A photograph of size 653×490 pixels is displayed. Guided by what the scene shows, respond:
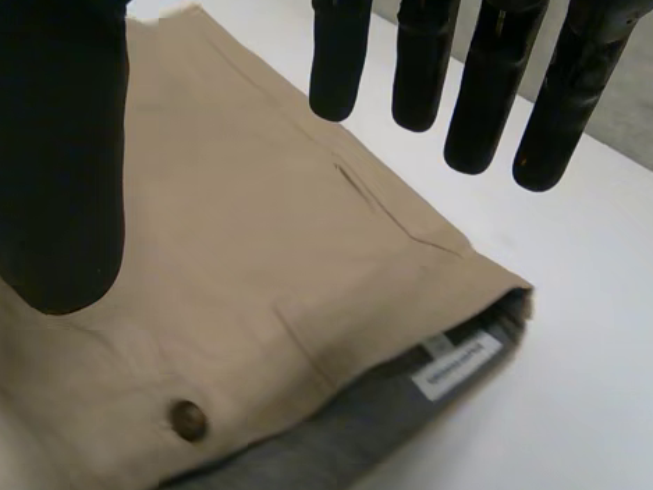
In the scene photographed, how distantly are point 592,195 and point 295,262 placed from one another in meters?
0.36

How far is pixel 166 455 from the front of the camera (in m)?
0.23

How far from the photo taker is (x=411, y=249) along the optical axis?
0.38 m

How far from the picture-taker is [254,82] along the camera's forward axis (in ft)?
1.61

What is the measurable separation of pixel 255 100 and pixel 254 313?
0.23 metres

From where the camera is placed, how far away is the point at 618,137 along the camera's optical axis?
67.6 centimetres

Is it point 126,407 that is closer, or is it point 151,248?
point 126,407

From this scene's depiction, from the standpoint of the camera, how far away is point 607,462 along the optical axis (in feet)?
0.97

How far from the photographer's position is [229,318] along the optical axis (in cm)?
29.8

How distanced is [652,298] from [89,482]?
0.42 metres

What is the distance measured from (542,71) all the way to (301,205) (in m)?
0.47

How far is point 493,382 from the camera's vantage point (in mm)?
312

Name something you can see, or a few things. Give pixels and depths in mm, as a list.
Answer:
- button [188, 421]: 246 mm

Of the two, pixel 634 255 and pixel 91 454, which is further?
pixel 634 255

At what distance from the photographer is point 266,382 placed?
27.3cm

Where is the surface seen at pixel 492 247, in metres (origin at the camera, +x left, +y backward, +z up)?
(-0.127, -0.420, -0.002)

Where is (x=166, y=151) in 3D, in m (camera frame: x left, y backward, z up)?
(0.115, -0.395, 0.067)
